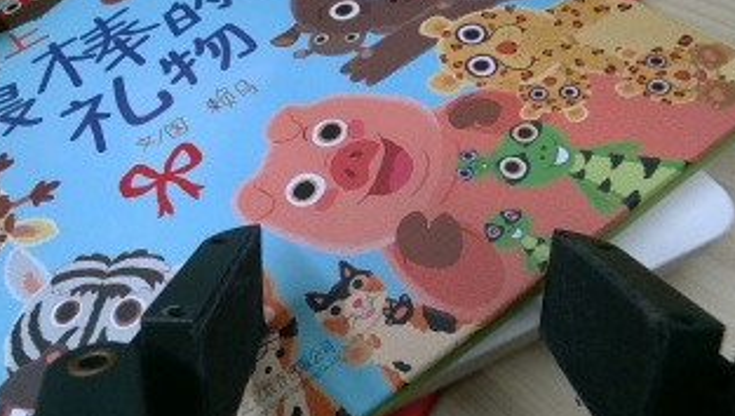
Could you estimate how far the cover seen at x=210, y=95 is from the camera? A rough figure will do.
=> About 15 cm
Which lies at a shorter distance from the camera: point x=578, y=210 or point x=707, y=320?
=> Point x=707, y=320
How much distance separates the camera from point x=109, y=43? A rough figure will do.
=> About 17 cm
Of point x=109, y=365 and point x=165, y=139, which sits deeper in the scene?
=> Point x=165, y=139
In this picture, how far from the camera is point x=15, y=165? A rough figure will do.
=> About 14 cm
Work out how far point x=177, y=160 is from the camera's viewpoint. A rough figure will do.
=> About 13 cm
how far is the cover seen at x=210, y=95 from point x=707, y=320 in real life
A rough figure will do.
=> About 13 cm
